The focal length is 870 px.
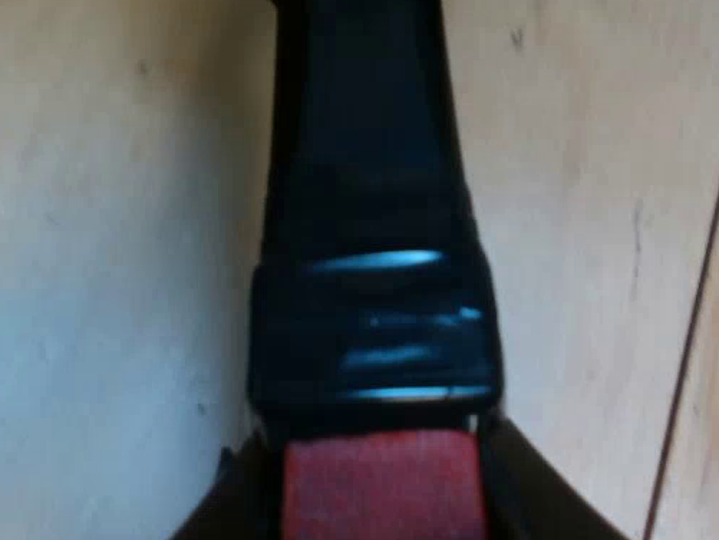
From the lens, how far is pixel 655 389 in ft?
0.791

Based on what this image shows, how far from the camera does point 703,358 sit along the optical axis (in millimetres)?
246

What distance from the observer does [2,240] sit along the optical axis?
23.8 cm

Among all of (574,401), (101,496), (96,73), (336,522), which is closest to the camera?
(336,522)

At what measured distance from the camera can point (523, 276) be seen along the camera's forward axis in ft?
0.818

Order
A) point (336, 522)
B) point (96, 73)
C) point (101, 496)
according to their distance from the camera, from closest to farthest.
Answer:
1. point (336, 522)
2. point (101, 496)
3. point (96, 73)

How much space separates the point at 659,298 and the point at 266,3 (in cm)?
14.9

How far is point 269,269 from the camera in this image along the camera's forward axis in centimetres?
9.6

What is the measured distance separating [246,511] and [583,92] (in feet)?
0.711

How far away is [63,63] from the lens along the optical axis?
259mm

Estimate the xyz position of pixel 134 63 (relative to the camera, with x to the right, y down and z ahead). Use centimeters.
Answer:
(-6.7, -6.2, 26.2)

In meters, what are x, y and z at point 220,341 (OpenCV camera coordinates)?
(-0.038, 0.019, 0.234)

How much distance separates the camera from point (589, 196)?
0.261 m

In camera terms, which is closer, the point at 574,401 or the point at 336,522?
the point at 336,522

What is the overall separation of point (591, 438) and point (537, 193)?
0.240 ft

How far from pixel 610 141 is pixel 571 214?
2.9 cm

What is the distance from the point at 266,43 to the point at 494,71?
0.233 feet

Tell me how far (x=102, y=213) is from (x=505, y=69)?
13.0 centimetres

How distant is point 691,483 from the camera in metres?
0.233

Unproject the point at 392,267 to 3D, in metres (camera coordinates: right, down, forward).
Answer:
(0.004, 0.000, 0.095)

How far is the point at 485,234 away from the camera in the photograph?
0.830ft

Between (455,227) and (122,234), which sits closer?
(455,227)

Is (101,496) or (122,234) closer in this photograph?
(101,496)
